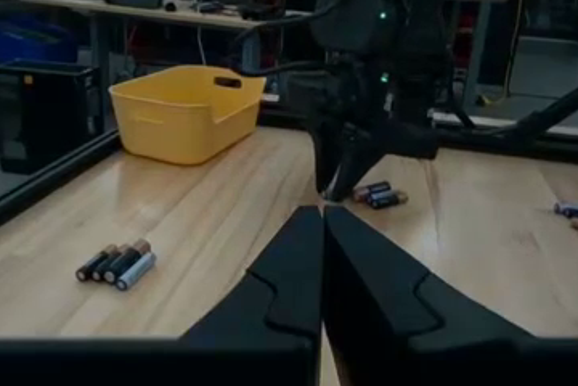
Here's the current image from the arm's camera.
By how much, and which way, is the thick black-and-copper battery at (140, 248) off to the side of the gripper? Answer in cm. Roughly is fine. left by 12 centimeters
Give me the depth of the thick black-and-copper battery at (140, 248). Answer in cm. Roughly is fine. ~42 centimeters
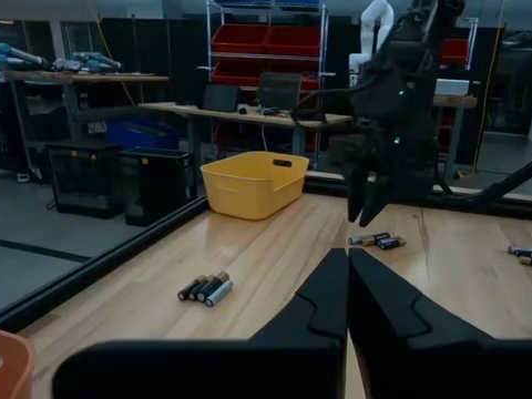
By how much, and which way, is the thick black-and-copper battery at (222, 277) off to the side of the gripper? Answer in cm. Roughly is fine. left by 12 centimeters
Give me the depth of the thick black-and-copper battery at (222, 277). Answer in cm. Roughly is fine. ~42 centimeters
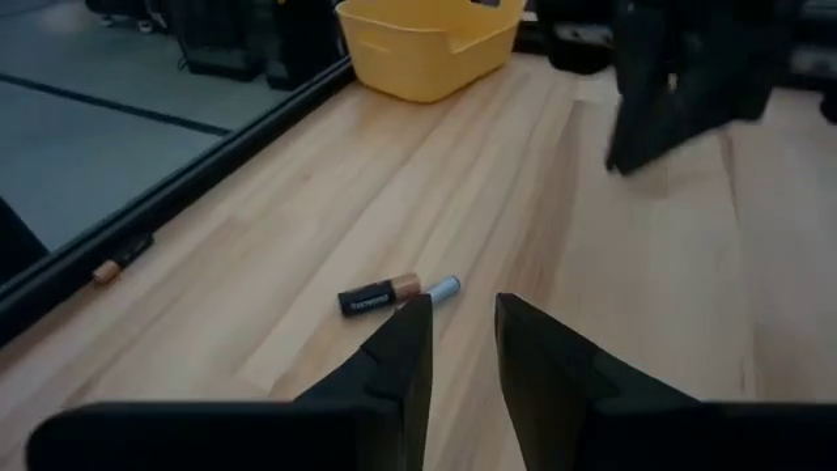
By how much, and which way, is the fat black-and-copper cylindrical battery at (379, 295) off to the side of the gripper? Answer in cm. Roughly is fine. left by 3 centimeters
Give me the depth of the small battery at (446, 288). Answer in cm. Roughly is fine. ~25 centimeters
